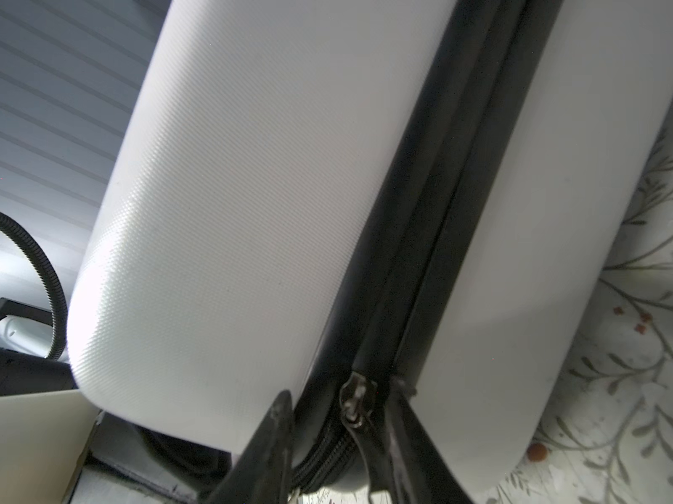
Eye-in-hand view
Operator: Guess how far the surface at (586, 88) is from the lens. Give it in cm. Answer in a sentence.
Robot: The camera is separated from the surface at (586, 88) by 10.0 centimetres.
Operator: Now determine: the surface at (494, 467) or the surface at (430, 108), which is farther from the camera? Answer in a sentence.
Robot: Looking at the surface at (494, 467) and the surface at (430, 108), the one further back is the surface at (494, 467).
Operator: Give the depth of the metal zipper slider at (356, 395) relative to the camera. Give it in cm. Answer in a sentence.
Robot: The metal zipper slider at (356, 395) is at a depth of 9.3 centimetres.
